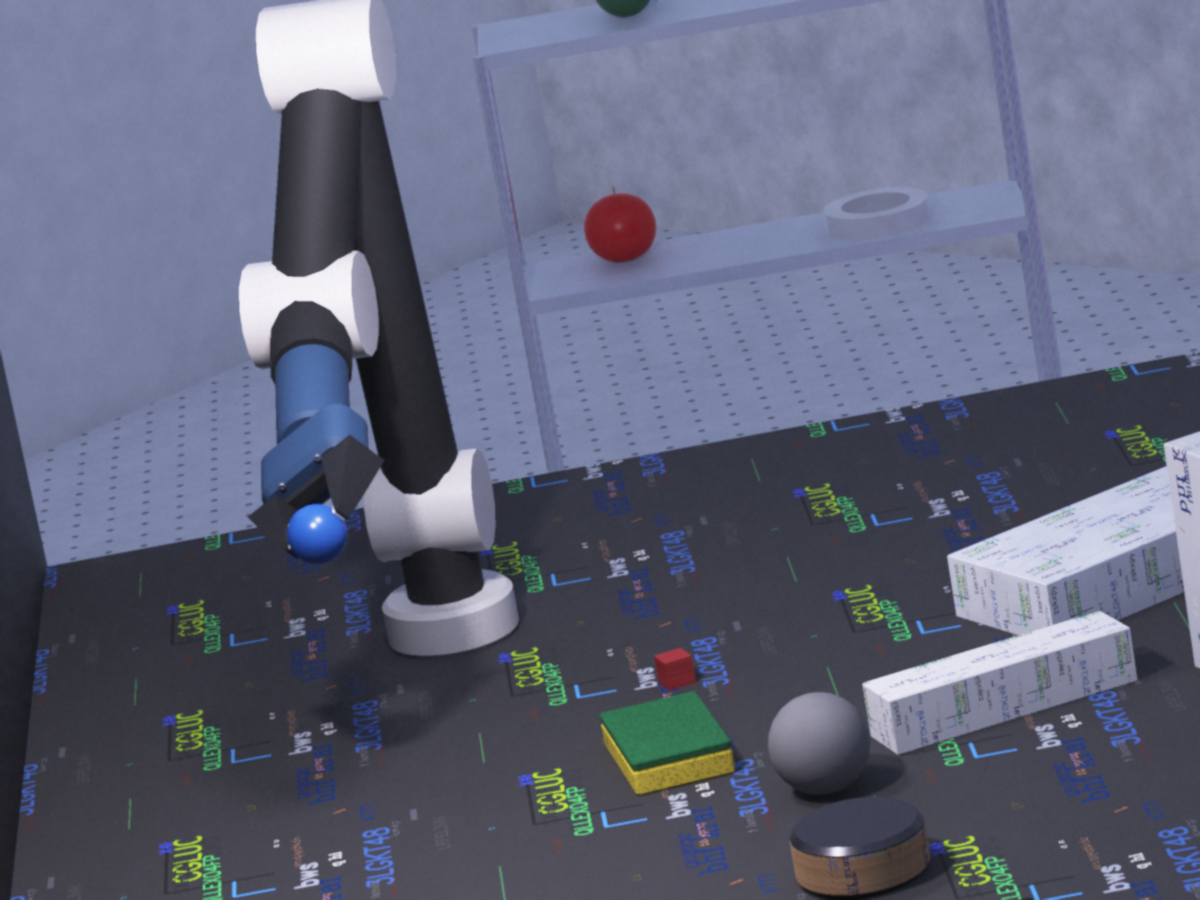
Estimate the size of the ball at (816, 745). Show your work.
True size ≈ 6.6 cm
Edges: (783, 779), (855, 707)
Apparent size = sqrt((855 - 783)^2 + (779 - 707)^2) = 102 px
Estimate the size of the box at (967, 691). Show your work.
True size ≈ 18.6 cm
Edges: (869, 722), (1131, 642)
Apparent size = sqrt((1131 - 869)^2 + (722 - 642)^2) = 274 px
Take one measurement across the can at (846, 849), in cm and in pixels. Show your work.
True size ≈ 8.4 cm
Edges: (793, 859), (926, 836)
Apparent size = sqrt((926 - 793)^2 + (859 - 836)^2) = 135 px
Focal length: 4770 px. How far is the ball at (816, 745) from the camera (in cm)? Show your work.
Depth = focal length * true size / apparent size = 4770 * 6.6 / 102 = 308.6 cm
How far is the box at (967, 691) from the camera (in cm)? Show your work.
Depth = focal length * true size / apparent size = 4770 * 18.6 / 274 = 323.8 cm
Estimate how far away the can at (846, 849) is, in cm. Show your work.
Depth = focal length * true size / apparent size = 4770 * 8.4 / 135 = 296.8 cm
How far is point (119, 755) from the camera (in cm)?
340.6
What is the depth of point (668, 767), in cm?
316.2
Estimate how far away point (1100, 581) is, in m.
3.307
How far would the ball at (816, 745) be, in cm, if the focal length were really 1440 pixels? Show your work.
Depth = focal length * true size / apparent size = 1440 * 6.6 / 102 = 93.2 cm
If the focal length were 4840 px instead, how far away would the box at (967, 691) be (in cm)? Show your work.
Depth = focal length * true size / apparent size = 4840 * 18.6 / 274 = 328.6 cm
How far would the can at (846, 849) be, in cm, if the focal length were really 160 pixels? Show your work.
Depth = focal length * true size / apparent size = 160 * 8.4 / 135 = 10.0 cm
